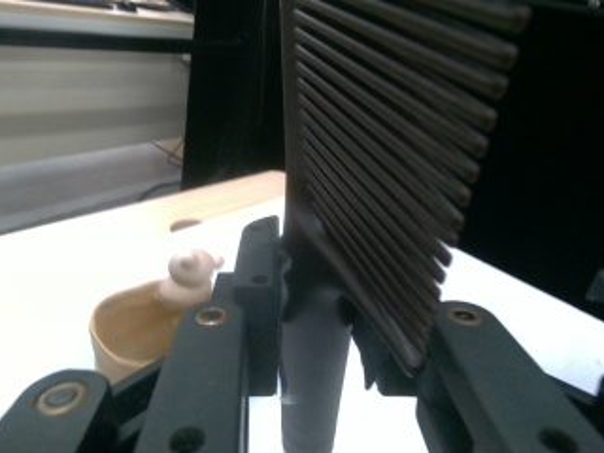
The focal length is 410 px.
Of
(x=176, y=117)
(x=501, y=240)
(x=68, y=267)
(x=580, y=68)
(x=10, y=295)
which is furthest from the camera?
(x=176, y=117)

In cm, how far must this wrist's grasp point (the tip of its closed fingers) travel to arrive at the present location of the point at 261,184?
52.6

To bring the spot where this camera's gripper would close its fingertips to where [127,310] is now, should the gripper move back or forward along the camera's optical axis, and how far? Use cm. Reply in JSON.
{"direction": "forward", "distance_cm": 12.3}

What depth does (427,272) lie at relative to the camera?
60 millimetres

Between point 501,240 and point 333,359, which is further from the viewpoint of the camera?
point 501,240

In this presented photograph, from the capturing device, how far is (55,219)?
4.737ft

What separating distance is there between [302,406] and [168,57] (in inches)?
66.99

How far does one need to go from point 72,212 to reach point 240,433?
168.4cm

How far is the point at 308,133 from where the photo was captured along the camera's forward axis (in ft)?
0.275

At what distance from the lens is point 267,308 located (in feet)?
0.255

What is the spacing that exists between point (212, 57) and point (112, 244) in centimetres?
102.3

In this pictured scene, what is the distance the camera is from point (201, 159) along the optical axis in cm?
145.1

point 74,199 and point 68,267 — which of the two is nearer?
point 68,267

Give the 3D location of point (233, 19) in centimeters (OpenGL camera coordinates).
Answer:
(-21.5, 64.1, -125.4)

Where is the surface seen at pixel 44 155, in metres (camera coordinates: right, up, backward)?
(-0.892, 0.245, -1.356)

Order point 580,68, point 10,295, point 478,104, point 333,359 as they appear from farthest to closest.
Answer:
point 580,68, point 10,295, point 333,359, point 478,104

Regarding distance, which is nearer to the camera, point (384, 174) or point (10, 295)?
point (384, 174)

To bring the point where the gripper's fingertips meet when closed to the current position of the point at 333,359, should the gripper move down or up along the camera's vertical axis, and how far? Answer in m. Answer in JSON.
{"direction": "down", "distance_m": 0.022}

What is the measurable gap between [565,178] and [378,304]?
1.066m

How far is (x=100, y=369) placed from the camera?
202 millimetres

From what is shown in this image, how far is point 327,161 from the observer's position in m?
0.080

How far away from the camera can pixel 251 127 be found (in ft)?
4.883

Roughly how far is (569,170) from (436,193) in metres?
1.074

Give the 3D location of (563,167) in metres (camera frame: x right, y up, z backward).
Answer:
(0.587, 0.134, -0.957)

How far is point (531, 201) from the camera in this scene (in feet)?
3.311

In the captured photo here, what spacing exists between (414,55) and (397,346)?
4.4cm

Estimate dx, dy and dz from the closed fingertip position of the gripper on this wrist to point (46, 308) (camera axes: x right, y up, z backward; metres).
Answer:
(-0.200, -0.056, -0.190)
